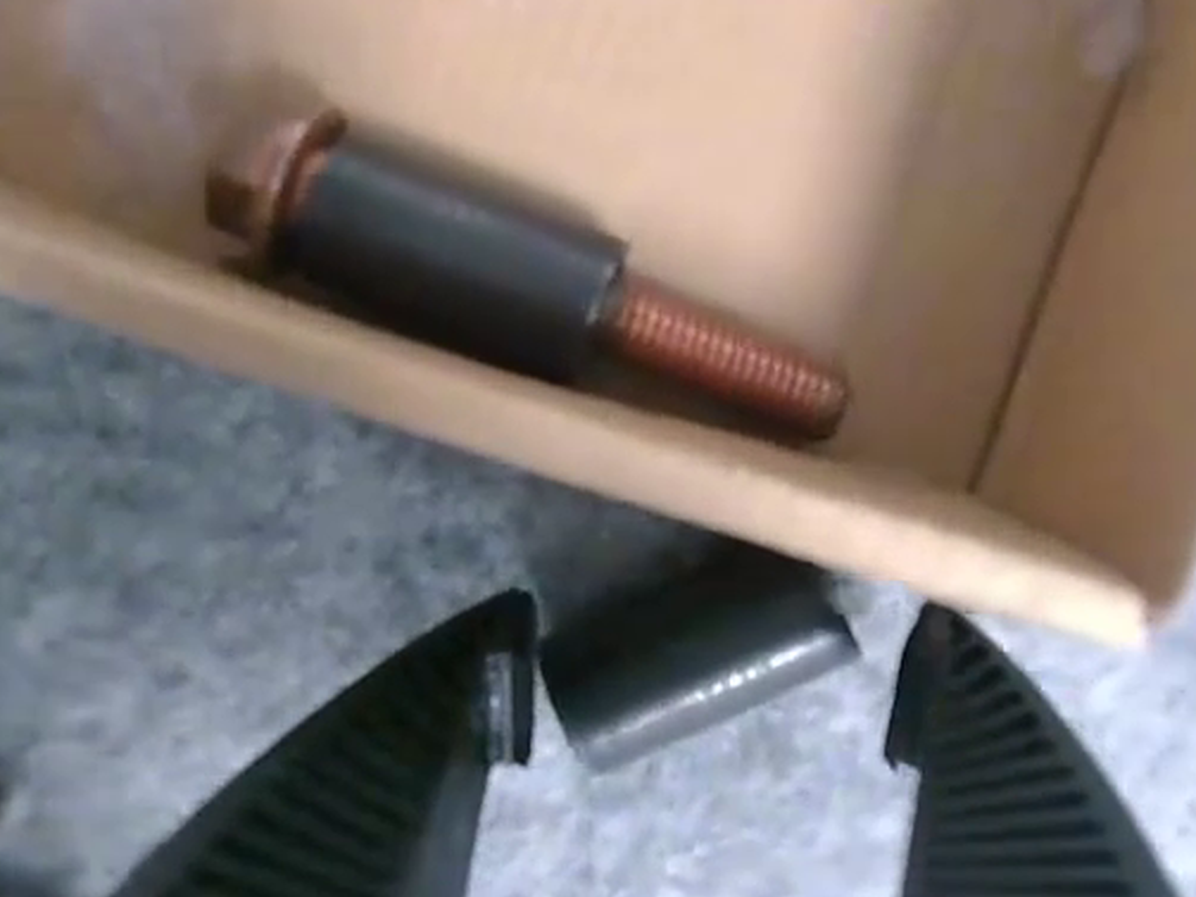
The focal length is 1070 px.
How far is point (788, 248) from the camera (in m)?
0.133
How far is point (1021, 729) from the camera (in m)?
0.100
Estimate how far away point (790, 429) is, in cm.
12.8
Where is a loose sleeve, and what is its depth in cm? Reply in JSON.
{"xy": [657, 691], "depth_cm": 12.5}
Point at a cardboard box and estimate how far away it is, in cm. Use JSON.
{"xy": [657, 46], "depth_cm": 13.2}
